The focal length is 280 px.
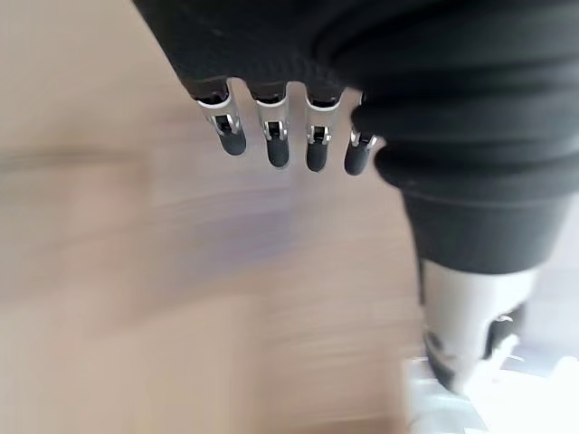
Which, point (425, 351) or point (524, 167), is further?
point (425, 351)

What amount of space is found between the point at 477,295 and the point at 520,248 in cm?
4.7

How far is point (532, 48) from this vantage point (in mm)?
38

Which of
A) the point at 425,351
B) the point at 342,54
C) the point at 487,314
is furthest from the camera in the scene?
the point at 425,351

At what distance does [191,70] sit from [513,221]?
3.59 inches

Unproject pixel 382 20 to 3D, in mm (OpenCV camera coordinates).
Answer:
(15, -38, 50)

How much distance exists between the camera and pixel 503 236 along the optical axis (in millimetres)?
63

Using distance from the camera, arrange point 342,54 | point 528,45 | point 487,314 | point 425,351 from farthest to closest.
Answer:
1. point 425,351
2. point 487,314
3. point 342,54
4. point 528,45

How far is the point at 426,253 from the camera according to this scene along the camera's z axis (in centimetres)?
10.3

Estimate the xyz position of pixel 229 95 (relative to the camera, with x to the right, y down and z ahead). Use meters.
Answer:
(-0.029, -0.060, 0.125)

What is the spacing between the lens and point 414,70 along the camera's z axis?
0.051 metres

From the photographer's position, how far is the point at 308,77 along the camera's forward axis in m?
0.074

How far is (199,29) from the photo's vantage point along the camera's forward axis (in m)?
0.067

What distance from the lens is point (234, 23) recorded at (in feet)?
0.205

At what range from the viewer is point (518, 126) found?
4.5cm

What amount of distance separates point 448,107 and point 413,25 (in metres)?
0.014

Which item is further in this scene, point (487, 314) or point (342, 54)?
point (487, 314)

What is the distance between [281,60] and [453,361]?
150 millimetres

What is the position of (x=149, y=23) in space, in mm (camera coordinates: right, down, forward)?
(-34, -48, 65)

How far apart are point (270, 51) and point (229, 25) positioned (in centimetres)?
1.1

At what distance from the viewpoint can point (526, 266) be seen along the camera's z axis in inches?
3.43

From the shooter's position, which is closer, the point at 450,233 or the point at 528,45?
the point at 528,45
